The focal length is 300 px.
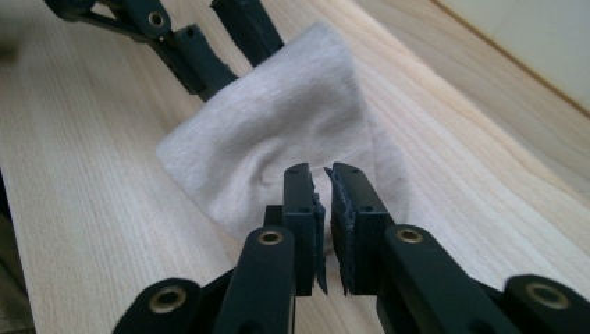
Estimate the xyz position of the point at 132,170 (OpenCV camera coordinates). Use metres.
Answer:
(-0.084, 0.002, 0.156)

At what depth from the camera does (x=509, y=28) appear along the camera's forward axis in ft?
0.548

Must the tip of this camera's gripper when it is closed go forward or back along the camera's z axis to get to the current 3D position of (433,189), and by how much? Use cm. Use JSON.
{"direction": "forward", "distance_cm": 3.3}

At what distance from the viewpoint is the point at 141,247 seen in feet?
0.455

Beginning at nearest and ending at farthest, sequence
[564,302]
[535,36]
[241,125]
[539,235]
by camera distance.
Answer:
1. [564,302]
2. [241,125]
3. [539,235]
4. [535,36]

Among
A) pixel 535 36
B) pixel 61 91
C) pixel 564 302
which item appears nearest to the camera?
pixel 564 302

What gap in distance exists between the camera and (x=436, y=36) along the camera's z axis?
0.621 feet

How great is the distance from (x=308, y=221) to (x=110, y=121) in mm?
154

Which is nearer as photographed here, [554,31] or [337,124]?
[337,124]

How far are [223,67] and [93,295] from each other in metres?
0.113

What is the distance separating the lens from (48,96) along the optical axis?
180 mm

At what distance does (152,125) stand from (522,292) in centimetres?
17.2

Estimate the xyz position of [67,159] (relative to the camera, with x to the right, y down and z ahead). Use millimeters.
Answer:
(-122, -4, 161)

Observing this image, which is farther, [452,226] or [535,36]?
[535,36]

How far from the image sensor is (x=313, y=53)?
0.103 m

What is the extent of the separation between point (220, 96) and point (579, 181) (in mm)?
171

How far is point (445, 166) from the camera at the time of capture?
151 millimetres

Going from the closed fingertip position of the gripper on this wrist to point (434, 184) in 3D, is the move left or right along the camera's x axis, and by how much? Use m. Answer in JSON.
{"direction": "right", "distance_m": 0.060}

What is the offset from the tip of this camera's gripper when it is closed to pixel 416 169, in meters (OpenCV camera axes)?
(0.052, -0.005, 0.038)

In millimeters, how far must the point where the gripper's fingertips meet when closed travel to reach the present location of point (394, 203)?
47

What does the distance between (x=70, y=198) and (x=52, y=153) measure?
1.26 inches

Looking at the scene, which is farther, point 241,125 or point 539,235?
point 539,235

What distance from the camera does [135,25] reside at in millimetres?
105

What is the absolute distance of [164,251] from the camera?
0.451 feet

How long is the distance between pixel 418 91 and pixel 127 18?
0.145 m

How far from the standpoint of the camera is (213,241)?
13.9 centimetres

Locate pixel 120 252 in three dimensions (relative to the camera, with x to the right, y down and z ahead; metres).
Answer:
(-0.080, 0.039, 0.138)
